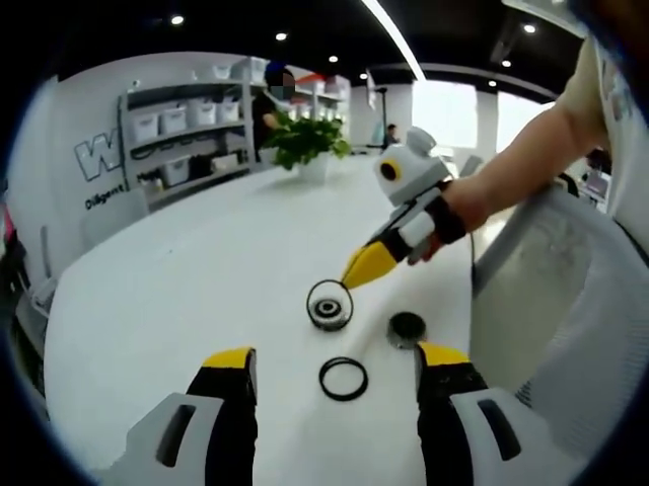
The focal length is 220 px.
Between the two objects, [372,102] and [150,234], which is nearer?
[150,234]

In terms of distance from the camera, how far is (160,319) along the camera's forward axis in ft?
0.767

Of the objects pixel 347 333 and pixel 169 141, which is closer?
pixel 347 333

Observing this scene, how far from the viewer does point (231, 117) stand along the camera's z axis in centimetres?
186.9

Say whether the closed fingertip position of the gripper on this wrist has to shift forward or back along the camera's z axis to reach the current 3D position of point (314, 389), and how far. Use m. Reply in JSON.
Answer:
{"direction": "forward", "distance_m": 0.052}

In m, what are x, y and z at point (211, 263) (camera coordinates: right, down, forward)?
(-0.226, 0.028, 0.361)

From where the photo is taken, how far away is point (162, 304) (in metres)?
0.262

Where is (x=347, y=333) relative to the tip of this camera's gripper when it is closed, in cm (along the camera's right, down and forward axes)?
(1.4, 3.5, 10.9)

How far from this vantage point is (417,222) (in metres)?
0.177

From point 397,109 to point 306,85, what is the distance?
263.6 cm

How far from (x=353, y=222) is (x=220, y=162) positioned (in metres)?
2.311

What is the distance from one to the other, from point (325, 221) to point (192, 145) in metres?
2.544

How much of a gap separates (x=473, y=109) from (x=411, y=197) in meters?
5.520

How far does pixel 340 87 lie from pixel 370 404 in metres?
4.814

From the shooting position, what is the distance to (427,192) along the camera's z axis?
20.2cm

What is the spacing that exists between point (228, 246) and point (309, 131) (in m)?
0.570

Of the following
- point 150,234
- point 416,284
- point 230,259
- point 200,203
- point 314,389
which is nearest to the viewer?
point 314,389

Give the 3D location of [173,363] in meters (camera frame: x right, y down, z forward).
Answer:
(-0.185, 0.135, 0.175)

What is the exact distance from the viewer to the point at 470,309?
0.766ft

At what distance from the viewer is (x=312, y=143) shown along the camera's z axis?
75.8 centimetres

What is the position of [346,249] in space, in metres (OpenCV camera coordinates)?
(0.026, 0.001, 0.382)

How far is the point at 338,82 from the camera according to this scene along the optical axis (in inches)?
135.62

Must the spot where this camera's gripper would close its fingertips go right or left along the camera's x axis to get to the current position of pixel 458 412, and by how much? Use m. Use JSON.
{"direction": "right", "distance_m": 0.038}

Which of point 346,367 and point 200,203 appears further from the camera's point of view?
point 200,203

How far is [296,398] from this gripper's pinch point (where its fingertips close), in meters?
0.095

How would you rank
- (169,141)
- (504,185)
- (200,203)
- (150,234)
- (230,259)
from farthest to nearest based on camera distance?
(169,141), (200,203), (150,234), (230,259), (504,185)

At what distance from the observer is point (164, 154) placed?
5.654 ft
